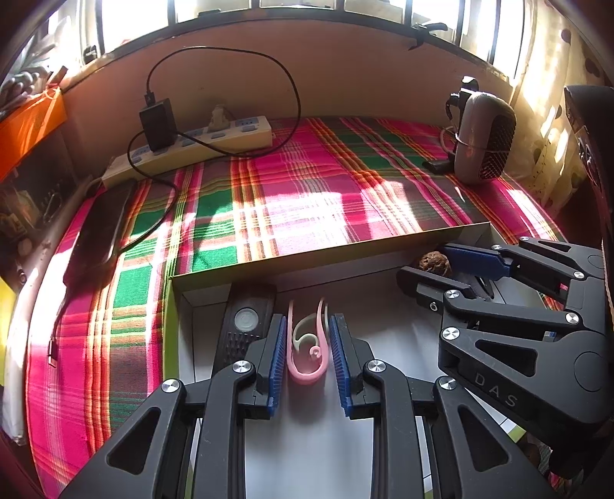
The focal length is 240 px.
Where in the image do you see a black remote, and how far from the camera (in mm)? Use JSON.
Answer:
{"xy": [246, 323], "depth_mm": 115}

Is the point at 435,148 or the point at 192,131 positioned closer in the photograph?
the point at 192,131

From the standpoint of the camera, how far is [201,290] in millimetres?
130

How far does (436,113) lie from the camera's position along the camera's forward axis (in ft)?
1.302

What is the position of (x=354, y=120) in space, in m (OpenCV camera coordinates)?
(0.086, -0.259, 0.375)

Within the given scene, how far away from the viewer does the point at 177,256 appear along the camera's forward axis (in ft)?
0.559

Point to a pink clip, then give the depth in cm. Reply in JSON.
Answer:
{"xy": [307, 378], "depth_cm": 10.3}

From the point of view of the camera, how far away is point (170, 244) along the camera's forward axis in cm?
17.9

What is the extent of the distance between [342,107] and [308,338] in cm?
42.3

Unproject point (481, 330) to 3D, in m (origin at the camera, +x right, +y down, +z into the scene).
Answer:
(0.073, 0.029, 0.076)

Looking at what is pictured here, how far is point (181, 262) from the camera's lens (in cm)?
16.6

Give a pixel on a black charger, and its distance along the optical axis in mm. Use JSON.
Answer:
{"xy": [157, 123], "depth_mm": 225}

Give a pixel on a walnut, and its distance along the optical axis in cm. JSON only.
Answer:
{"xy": [432, 263], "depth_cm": 13.6}

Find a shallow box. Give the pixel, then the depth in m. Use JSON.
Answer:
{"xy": [307, 257], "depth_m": 0.132}

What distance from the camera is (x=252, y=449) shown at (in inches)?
3.62

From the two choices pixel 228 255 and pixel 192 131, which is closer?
pixel 228 255

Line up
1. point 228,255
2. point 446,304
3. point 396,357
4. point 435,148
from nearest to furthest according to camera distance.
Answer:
point 446,304 < point 396,357 < point 228,255 < point 435,148

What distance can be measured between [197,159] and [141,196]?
86mm

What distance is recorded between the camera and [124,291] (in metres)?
0.147

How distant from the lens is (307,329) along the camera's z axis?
0.126m

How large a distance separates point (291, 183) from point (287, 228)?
6.5 centimetres

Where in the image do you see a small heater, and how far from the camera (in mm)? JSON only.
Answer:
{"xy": [484, 142], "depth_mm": 196}
